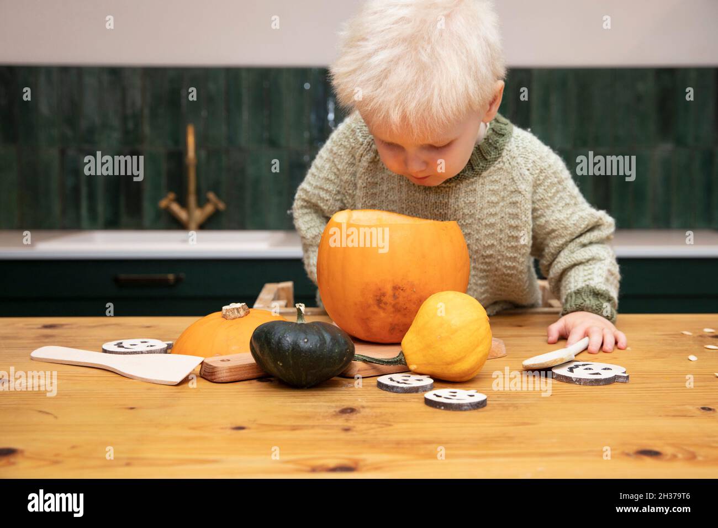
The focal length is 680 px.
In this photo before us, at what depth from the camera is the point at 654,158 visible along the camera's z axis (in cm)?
261

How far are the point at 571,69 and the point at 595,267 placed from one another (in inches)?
67.7

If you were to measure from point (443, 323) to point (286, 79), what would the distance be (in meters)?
2.06

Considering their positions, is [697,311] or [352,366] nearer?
[352,366]

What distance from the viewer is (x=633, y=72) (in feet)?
8.45

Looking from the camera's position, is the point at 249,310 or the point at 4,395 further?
the point at 249,310

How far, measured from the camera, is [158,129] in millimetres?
2549

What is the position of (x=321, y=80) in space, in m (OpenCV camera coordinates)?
(-0.14, -0.69, 2.56)

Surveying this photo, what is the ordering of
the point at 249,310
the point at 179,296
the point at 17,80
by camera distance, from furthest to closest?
the point at 17,80
the point at 179,296
the point at 249,310

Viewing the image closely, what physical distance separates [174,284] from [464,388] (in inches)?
60.7

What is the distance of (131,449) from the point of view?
0.50 m

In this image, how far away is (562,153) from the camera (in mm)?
2631

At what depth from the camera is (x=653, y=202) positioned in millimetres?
2625

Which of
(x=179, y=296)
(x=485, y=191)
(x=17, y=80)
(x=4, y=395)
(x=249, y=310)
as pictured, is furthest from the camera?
(x=17, y=80)

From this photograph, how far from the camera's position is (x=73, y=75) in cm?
252

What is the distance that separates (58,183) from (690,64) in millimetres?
2432

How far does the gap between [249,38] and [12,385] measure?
2.13 m

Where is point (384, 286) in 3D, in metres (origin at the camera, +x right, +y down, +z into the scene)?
(0.03, 0.03, 0.81)

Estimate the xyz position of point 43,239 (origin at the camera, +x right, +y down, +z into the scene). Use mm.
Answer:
(-1162, -91, 2521)

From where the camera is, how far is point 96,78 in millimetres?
2523

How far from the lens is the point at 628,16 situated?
2.60 metres

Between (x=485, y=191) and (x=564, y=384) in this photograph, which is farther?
(x=485, y=191)

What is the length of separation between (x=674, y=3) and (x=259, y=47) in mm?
1581
